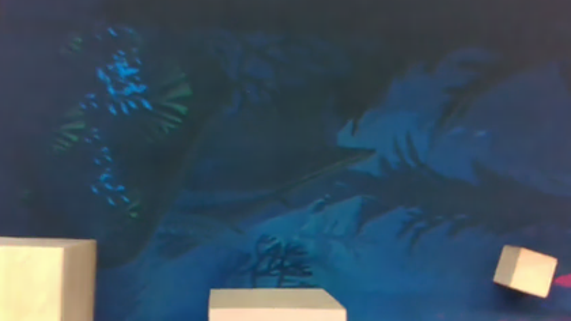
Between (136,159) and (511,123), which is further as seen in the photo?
(511,123)

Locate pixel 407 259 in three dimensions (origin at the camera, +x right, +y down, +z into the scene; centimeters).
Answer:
(6.5, 5.2, 32.5)

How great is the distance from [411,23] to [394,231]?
11.2 cm

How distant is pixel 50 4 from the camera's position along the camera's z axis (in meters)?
0.319

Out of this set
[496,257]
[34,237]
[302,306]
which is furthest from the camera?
[496,257]

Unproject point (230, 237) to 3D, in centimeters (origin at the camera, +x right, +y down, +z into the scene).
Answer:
(-2.9, 4.0, 31.7)

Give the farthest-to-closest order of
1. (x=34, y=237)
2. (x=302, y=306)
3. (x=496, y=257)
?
(x=496, y=257) > (x=34, y=237) > (x=302, y=306)

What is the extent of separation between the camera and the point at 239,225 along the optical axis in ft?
1.044

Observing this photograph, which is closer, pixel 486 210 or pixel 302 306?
pixel 302 306

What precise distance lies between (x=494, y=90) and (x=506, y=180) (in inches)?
1.92

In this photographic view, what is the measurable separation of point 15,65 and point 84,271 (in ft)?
0.370

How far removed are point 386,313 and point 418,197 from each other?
0.208ft

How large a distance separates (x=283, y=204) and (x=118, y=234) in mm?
86

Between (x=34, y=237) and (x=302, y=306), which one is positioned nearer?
(x=302, y=306)

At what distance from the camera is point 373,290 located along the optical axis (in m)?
0.321

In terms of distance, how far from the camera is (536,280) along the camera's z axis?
309 millimetres

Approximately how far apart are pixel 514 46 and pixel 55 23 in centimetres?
24.3

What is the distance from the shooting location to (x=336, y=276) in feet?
1.051

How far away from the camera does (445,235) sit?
0.328 m

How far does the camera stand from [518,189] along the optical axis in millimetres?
334

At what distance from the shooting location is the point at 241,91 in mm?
325

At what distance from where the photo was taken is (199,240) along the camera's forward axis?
1.035 feet

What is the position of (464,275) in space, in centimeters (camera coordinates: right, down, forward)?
(9.5, 6.1, 32.7)
